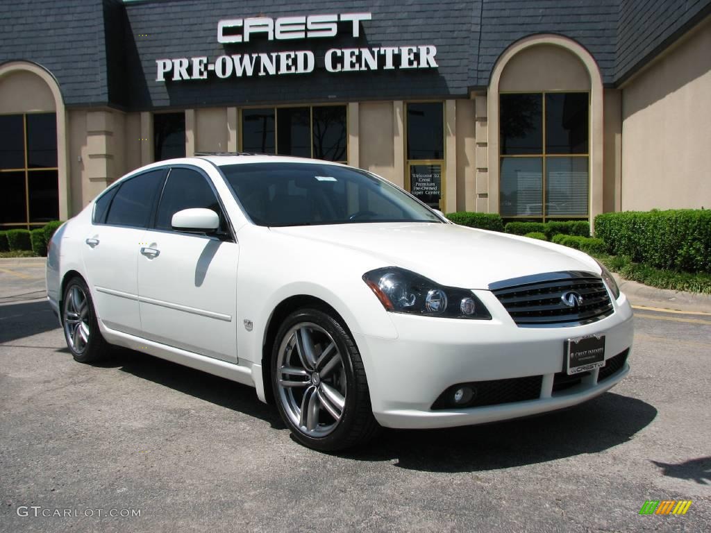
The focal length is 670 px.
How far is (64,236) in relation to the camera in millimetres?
5859

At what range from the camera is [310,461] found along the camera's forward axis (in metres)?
3.38

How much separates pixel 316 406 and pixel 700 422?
7.53 ft

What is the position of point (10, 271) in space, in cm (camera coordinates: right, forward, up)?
(-769, 1487, -10)

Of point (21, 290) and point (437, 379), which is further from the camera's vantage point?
point (21, 290)

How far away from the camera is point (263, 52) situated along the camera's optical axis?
17.9 meters

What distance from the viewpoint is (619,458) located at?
11.0 ft

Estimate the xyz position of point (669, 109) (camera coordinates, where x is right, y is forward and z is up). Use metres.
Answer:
(6.37, 13.55, 3.19)

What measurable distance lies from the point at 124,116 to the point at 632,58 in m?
13.7

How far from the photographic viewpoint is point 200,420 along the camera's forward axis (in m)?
4.07

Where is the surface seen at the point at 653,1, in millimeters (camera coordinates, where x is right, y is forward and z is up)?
(6026, 13492, 5352)

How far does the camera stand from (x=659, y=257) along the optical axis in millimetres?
10047

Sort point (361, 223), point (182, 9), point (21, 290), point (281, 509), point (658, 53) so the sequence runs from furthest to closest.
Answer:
point (182, 9), point (658, 53), point (21, 290), point (361, 223), point (281, 509)

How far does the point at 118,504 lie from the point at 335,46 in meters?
16.2

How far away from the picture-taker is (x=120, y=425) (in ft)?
13.2

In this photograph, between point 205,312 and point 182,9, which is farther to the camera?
point 182,9

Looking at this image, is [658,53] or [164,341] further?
[658,53]

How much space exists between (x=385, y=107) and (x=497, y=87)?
300cm

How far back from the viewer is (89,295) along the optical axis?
17.6 ft

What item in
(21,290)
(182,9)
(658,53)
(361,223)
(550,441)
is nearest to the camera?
(550,441)

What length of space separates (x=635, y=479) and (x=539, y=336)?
2.56 ft

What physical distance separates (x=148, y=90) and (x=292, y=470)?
17560mm

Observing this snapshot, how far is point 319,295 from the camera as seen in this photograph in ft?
11.1
